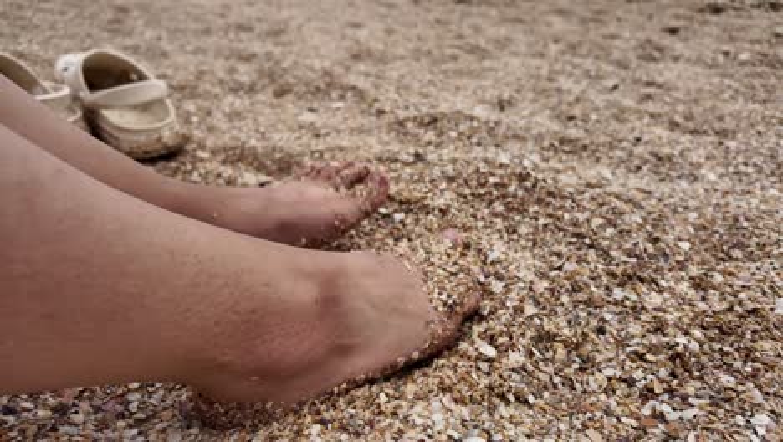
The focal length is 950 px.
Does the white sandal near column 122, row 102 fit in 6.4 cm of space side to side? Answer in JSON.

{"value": false}

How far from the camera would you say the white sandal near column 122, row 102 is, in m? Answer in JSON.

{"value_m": 1.232}

